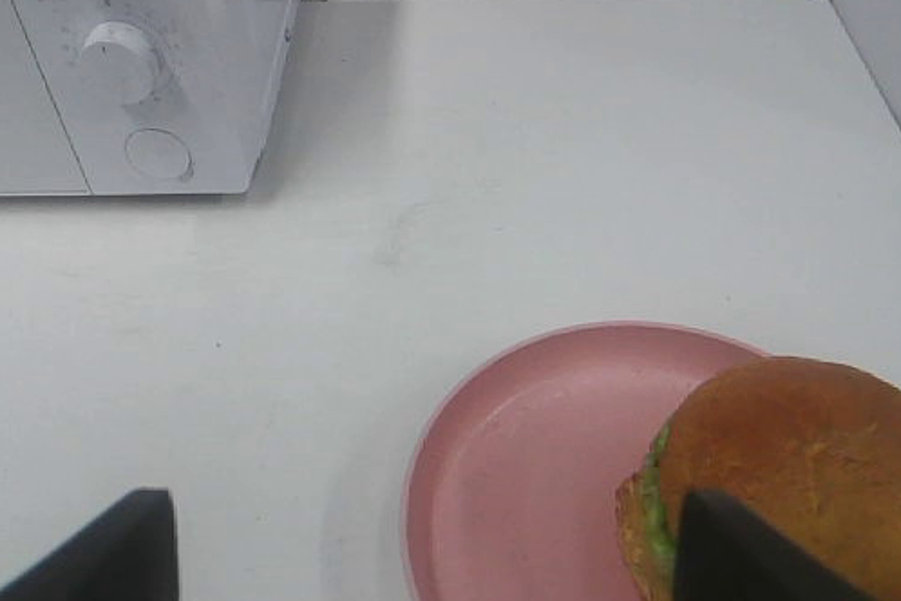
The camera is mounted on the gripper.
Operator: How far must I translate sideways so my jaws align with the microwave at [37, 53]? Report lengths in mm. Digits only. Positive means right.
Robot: -189
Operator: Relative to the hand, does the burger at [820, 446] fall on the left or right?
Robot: right
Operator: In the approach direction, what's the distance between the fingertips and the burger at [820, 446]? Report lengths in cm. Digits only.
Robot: 15.7
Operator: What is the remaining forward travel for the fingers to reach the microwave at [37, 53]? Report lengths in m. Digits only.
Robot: 0.379
